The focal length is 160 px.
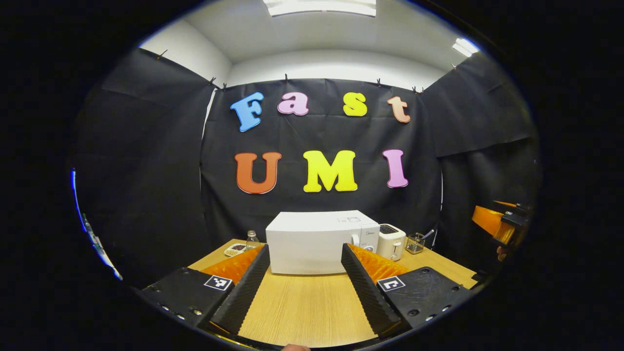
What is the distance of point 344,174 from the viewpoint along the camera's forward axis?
38.26 inches

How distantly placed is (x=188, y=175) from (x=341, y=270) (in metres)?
1.008

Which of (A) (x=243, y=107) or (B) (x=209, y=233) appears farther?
(A) (x=243, y=107)

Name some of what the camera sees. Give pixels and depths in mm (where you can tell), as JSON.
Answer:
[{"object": "wooden table", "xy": [302, 304]}, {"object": "white microwave", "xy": [317, 241], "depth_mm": 472}, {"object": "white toaster", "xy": [391, 241], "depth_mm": 515}, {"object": "wire basket", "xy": [416, 242]}, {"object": "bottle", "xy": [251, 239], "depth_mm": 488}]

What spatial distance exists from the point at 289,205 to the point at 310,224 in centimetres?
42.3

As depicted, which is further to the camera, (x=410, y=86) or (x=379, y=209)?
(x=410, y=86)

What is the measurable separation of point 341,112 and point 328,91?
244mm

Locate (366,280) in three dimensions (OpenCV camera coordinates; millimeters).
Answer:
(37, 77, 76)

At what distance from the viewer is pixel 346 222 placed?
54.9cm

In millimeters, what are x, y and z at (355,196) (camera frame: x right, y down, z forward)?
(288, 139, 946)

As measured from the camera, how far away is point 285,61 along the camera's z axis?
1172 millimetres

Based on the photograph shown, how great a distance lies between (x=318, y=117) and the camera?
1015mm

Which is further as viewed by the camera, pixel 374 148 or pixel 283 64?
pixel 283 64

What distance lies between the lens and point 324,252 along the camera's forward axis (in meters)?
0.473

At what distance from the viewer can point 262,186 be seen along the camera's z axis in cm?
93.5

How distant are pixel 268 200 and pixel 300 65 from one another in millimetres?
1433

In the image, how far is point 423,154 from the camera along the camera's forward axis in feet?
2.992

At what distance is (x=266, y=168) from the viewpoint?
95.5cm
